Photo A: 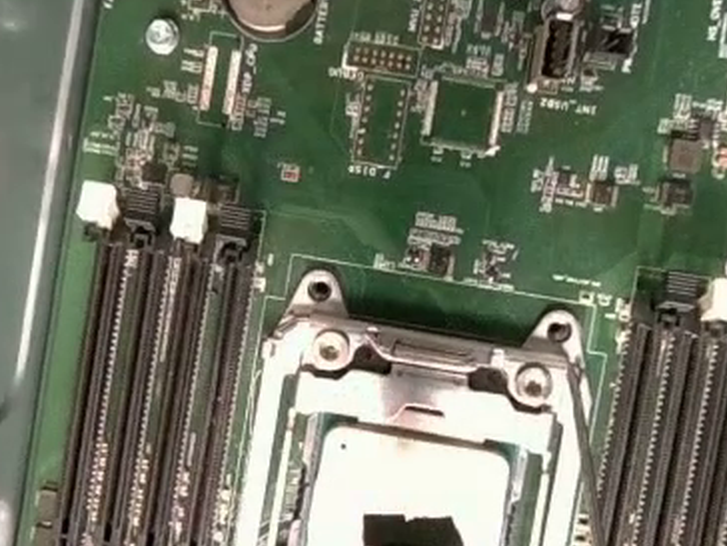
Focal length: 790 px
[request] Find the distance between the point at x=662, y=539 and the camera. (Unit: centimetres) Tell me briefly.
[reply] I'd say 18.5cm.
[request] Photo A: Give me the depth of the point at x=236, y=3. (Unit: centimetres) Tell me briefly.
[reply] Close to 17.4cm.
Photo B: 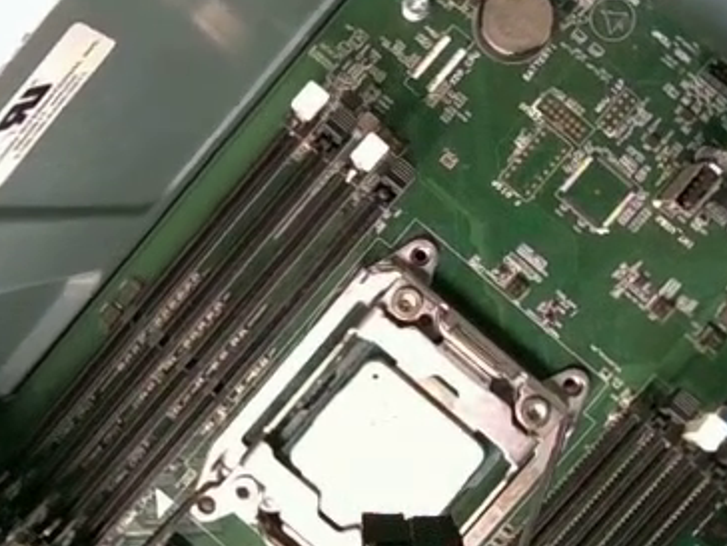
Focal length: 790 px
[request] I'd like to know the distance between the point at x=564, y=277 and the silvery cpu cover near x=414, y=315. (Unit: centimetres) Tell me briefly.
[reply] 4.4cm
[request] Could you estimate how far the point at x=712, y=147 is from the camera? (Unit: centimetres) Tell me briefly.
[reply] Around 21.8cm.
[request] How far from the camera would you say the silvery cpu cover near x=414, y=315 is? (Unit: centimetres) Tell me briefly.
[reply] Looks like 21.8cm.
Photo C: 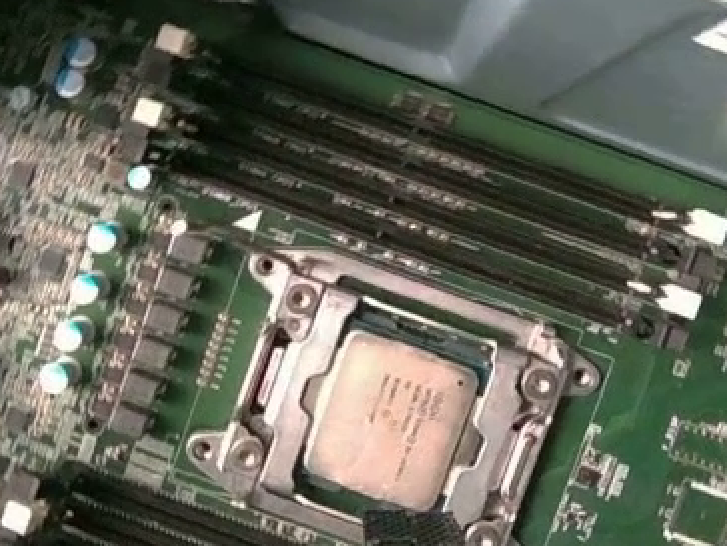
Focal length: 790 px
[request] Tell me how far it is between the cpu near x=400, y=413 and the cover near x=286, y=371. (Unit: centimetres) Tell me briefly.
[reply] Around 3.3cm, point to point.
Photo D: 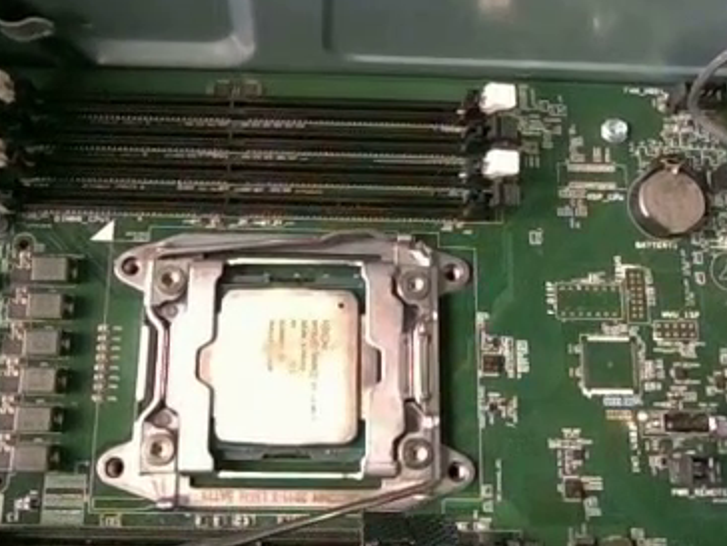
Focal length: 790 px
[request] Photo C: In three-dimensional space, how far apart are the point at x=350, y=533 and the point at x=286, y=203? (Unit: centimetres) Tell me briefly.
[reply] Best guess: 9.4cm.
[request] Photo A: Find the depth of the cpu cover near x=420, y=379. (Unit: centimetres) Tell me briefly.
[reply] Approximately 18.0cm.
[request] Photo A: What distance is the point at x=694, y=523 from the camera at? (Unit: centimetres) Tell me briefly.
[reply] I'd estimate 18.4cm.
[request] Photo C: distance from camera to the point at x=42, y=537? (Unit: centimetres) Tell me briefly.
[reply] The point at x=42, y=537 sits about 22.1cm away.
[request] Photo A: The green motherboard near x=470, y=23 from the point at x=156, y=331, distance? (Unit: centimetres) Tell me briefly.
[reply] It comes to 10.1cm.
